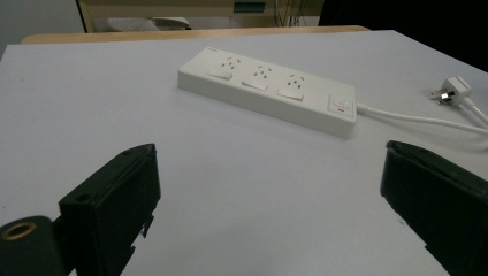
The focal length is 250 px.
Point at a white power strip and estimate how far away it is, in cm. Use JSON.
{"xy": [311, 100], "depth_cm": 28.5}
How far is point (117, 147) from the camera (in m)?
0.23
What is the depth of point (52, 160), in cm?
20.8
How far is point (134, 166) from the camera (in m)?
0.08
